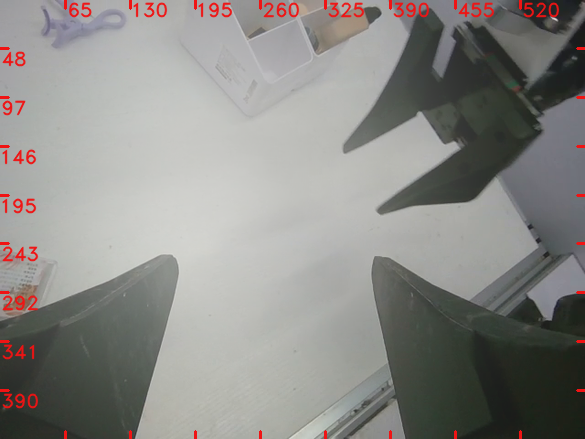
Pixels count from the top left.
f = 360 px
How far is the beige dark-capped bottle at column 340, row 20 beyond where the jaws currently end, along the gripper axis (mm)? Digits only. 429
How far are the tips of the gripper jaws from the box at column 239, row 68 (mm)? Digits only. 349
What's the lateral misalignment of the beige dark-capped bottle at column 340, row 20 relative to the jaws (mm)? right: 75
